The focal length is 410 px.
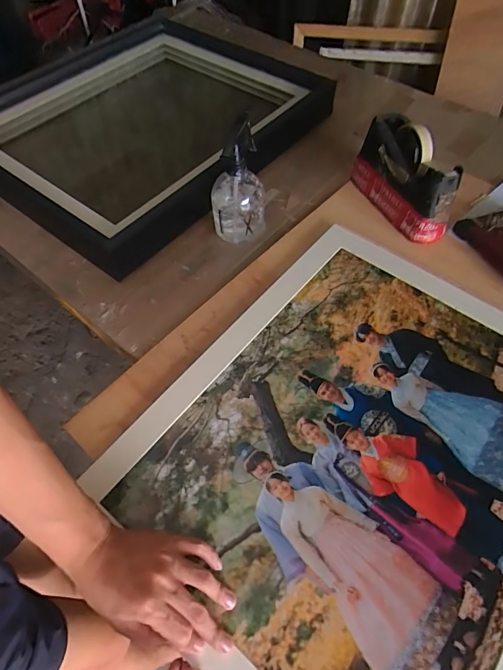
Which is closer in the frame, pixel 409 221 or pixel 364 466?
pixel 364 466

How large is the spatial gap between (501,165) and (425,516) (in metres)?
0.703

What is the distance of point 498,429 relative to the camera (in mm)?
491

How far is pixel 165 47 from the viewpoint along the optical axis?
960mm

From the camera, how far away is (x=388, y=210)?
68.7cm

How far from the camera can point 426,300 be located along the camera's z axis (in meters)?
0.596

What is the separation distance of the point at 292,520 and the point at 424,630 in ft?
0.508

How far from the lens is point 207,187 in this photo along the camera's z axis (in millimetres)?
623

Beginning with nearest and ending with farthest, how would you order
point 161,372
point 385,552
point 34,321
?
point 385,552, point 161,372, point 34,321

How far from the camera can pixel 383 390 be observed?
0.521 meters

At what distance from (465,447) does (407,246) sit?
1.098 feet

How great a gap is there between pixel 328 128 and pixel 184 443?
80.1cm

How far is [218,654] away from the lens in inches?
14.88

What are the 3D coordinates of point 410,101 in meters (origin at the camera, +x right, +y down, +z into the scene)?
(0.374, -0.551, 0.956)

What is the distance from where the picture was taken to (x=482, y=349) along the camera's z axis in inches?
21.74

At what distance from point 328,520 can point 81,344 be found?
123.4cm

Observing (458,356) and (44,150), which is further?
(44,150)

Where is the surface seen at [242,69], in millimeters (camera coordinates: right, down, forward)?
(-20, -593, 907)

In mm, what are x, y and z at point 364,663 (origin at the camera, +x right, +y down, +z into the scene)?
(105, 304, 376)

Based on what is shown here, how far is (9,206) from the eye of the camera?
2.401ft

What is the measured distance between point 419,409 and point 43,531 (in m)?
0.429

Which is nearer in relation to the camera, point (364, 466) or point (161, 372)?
point (364, 466)

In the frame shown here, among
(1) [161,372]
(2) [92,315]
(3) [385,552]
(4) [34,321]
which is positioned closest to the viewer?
(3) [385,552]
